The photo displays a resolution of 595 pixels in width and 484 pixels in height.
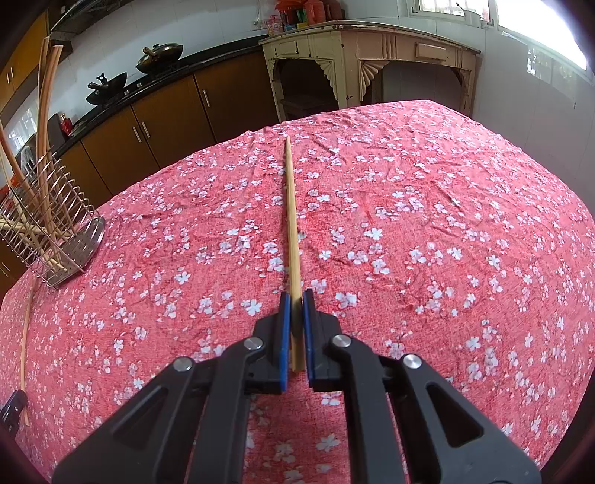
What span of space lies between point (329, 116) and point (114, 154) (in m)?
1.25

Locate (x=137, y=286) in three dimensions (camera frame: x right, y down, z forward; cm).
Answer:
(-12.9, 3.5, 15.0)

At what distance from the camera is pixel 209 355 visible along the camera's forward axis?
0.367 ft

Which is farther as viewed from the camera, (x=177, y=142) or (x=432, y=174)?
(x=177, y=142)

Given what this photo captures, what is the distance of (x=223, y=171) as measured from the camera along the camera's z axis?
235 mm

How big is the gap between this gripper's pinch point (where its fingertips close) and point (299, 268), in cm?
2.2

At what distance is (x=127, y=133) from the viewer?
2.868 ft

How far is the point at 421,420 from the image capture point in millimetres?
42

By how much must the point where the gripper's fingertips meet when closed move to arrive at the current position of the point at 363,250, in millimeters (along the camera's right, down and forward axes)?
(43, -32, 16)

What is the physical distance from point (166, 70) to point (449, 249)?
1.56m

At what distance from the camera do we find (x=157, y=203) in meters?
0.22

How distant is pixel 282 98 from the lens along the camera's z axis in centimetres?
106.8

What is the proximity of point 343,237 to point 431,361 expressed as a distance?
97 millimetres

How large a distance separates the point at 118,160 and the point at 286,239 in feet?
4.42

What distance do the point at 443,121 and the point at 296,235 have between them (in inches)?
13.41

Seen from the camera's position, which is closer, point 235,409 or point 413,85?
point 235,409

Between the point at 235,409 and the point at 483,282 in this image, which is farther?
the point at 483,282

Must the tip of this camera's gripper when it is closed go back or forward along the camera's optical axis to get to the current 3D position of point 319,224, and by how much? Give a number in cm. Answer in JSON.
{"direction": "forward", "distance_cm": 3.6}

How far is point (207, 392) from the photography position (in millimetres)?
63

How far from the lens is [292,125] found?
11.81 inches

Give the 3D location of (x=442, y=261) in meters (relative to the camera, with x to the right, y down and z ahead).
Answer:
(0.097, 0.012, 0.129)

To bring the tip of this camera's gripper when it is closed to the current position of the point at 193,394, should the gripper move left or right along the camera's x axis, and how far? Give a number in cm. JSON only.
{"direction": "left", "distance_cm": 3.6}

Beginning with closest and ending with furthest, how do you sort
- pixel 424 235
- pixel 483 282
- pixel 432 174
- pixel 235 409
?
pixel 235 409 < pixel 483 282 < pixel 424 235 < pixel 432 174

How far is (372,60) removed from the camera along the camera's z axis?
457 millimetres

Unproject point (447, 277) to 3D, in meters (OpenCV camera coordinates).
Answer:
(0.096, 0.022, 0.121)

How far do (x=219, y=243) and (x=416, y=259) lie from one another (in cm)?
14.0

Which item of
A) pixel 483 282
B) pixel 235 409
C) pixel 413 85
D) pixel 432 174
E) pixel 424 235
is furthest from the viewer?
pixel 413 85
